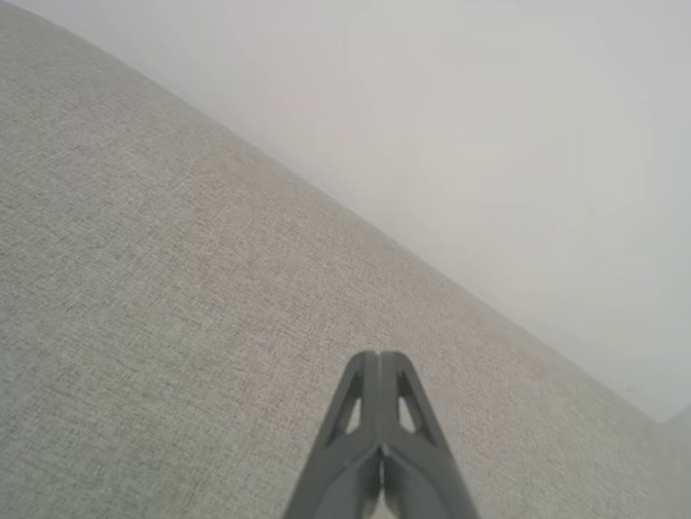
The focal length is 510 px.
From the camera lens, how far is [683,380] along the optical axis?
0.72 m

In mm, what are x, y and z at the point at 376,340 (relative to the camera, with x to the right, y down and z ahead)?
(19, 51, 312)

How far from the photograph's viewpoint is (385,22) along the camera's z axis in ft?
1.76

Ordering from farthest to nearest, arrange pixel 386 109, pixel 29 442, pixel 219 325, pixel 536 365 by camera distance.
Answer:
pixel 386 109 > pixel 536 365 > pixel 219 325 > pixel 29 442

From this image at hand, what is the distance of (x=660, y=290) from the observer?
0.65 metres

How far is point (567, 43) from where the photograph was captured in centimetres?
51.5

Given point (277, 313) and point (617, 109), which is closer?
point (277, 313)

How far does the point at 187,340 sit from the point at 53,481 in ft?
0.27

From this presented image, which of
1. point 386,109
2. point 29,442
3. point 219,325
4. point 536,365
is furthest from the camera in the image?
point 386,109

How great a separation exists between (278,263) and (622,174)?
46.3cm

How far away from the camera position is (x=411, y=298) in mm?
383

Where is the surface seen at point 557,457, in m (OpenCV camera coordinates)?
(0.141, 0.133, 0.321)

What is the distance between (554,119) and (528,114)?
31 millimetres

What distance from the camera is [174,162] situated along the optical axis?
0.35 meters

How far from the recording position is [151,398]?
0.21 m

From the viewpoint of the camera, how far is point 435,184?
0.61 meters

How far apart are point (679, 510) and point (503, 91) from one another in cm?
43.6

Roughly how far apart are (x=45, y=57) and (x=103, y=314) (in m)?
0.26

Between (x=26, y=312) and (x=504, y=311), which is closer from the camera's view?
(x=26, y=312)

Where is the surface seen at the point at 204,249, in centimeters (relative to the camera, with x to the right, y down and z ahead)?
(-7.9, -0.6, 29.5)

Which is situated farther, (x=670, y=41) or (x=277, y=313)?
(x=670, y=41)

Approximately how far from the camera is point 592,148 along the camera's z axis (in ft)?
1.87

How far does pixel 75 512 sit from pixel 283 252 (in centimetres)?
19.6
